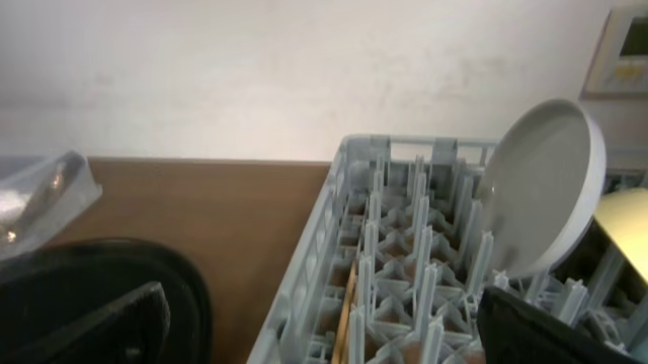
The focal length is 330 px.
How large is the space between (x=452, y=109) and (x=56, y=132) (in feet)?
2.751

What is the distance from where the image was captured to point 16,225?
0.461m

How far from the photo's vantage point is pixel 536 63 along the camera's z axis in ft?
1.758

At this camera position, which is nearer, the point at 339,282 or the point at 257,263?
the point at 339,282

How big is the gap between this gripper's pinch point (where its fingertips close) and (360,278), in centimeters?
20.0

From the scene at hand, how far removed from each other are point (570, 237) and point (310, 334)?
22.6 centimetres

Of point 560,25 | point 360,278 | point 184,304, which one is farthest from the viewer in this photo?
point 560,25

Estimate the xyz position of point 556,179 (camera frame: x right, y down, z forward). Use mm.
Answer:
(223, -2, 309)

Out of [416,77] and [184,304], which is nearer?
[184,304]

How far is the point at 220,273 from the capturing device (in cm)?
40.5

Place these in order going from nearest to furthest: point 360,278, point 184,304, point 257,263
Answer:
point 360,278 → point 184,304 → point 257,263

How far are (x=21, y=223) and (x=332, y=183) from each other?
17.79 inches

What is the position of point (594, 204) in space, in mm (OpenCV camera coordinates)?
(207, 18, 246)

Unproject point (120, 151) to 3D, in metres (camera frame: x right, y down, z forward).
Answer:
(-0.444, -0.067, 0.725)

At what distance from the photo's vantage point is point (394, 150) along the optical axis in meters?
0.527

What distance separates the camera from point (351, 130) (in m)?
0.632

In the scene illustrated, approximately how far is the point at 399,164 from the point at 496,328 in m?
0.444

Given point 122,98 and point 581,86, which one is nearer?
point 581,86

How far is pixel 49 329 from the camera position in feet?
1.111

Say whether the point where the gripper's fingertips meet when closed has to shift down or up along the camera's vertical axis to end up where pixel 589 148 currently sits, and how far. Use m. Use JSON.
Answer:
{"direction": "up", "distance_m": 0.061}

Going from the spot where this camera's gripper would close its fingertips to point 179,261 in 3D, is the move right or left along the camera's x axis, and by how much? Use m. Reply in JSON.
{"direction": "left", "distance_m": 0.173}

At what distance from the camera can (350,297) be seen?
0.334m

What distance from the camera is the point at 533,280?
1.049ft

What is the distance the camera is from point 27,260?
0.417 metres

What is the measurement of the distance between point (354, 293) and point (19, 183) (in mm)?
510

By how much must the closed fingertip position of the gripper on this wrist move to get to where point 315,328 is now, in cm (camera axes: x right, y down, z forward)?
(-0.5, 10.6, 21.9)

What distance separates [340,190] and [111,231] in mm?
351
